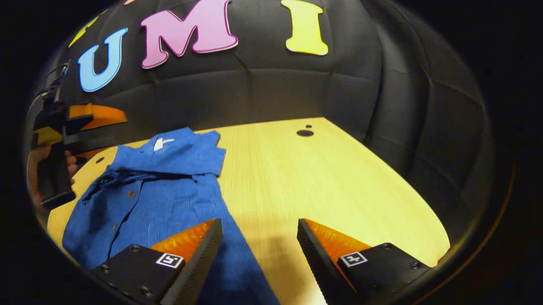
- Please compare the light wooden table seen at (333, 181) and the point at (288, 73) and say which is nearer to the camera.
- Of the light wooden table seen at (333, 181) and the point at (288, 73), the lower depth value goes to the light wooden table seen at (333, 181).
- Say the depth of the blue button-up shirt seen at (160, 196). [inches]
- Measured from the camera, the blue button-up shirt seen at (160, 196) is 9.3 inches away.
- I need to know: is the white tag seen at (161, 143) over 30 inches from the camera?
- no
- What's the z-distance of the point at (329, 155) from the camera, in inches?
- As far as I can tell, the point at (329, 155) is 14.2 inches from the camera.
